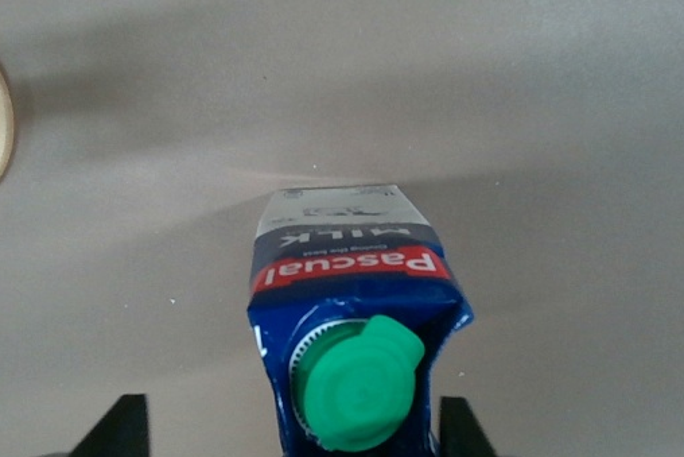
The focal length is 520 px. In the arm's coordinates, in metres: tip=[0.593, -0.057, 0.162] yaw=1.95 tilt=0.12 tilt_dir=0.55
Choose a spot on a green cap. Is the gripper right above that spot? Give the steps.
Green cap: at (353, 378)
Going straight down, the gripper lands at: (293, 429)
Gap right in the picture: about 0.017 m
Gap up in the picture: about 0.033 m
Picture right, in the arm's axes = (cos(yaw), sin(yaw)) = (cos(1.95), sin(1.95)) = (-0.370, 0.929)
Picture up, in the arm's axes = (-sin(yaw), cos(yaw)) = (-0.929, -0.370)
Move = gap right * picture right + gap up * picture up = 0.017 * (-0.370, 0.929) + 0.033 * (-0.929, -0.370) = (-0.037, 0.004) m
Goal = tip + move = (0.593, -0.057) + (-0.037, 0.004) = (0.556, -0.053) m
Length of the move = sqrt((-0.037)^2 + 0.004^2) = 0.037 m
Lined up (within 0.02 m)? 0.037 >= 0.02, so no
